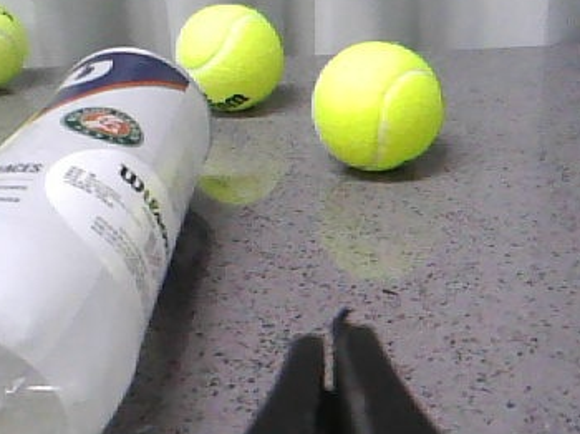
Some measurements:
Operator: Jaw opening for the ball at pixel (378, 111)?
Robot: 6.5 centimeters
